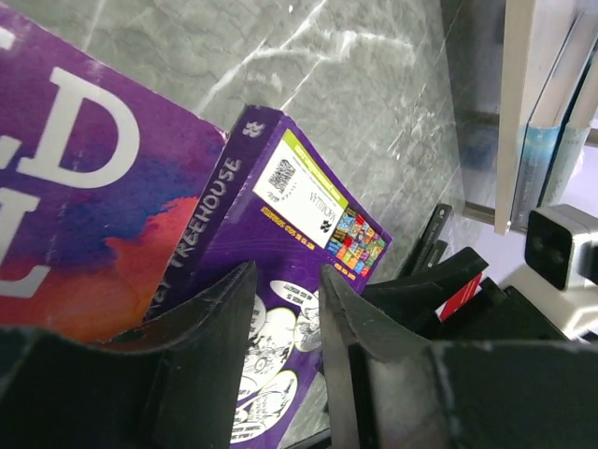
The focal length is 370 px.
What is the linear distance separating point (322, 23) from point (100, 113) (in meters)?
0.122

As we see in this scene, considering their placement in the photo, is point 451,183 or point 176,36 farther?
point 451,183

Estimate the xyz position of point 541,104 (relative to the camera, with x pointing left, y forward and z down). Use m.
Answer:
(-0.230, 0.342, -0.116)

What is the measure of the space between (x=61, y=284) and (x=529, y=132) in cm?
39.2

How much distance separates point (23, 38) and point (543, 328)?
0.793 feet

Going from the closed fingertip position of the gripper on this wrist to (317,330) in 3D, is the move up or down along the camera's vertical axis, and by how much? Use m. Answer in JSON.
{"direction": "down", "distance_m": 0.041}

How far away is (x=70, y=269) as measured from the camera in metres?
0.090

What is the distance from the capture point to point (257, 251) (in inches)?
5.80

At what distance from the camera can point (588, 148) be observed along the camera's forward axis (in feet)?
2.537

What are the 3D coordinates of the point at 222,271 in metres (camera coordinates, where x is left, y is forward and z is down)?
(0.028, 0.137, 0.017)

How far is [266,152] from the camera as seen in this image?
13.2 centimetres

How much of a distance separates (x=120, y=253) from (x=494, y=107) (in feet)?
1.749

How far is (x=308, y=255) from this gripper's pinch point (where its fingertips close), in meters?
0.029

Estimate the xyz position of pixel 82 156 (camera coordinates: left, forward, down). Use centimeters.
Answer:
(4.9, 8.3, -1.6)

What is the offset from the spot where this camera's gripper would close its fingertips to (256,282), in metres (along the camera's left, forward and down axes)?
(0.011, 0.004, 0.006)

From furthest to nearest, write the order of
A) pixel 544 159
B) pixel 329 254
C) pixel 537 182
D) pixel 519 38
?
pixel 537 182, pixel 544 159, pixel 519 38, pixel 329 254

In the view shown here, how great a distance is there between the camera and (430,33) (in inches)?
10.23

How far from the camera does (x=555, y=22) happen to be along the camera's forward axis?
27.8 centimetres

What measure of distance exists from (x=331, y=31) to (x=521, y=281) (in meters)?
0.195

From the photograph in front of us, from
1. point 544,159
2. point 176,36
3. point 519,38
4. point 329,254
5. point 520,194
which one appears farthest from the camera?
point 520,194

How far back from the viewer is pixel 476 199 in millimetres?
604

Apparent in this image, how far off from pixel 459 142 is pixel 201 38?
362 mm

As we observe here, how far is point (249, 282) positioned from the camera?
5.39 inches

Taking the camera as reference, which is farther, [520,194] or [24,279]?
[520,194]

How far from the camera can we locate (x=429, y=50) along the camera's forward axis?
0.268m

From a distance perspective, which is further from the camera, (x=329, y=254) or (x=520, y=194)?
(x=520, y=194)

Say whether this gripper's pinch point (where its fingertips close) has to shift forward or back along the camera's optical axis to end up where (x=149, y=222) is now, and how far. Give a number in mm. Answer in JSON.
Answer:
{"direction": "back", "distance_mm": 46}
